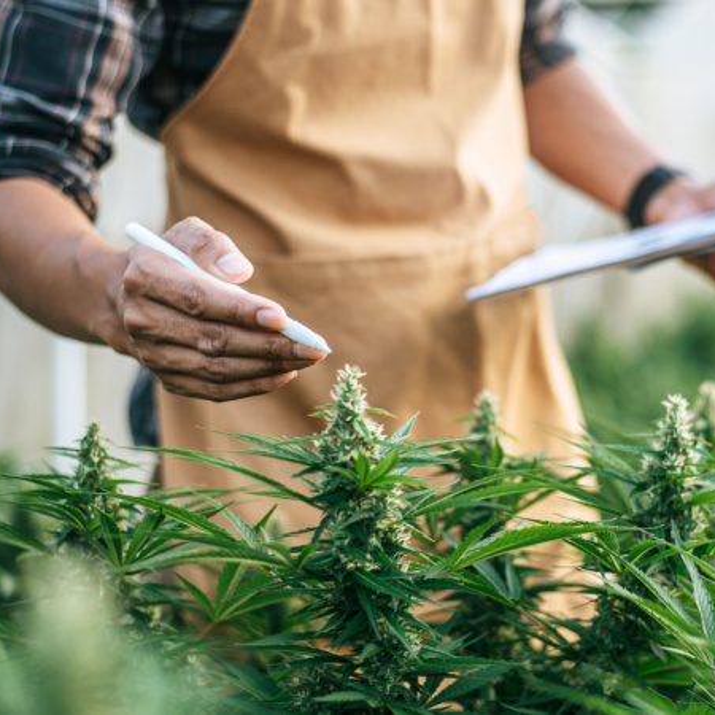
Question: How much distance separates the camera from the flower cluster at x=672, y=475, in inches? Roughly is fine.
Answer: 37 in

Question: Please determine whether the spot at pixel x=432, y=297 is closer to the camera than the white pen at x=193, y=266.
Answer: no

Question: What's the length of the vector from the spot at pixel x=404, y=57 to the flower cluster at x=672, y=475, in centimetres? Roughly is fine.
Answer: 51 cm

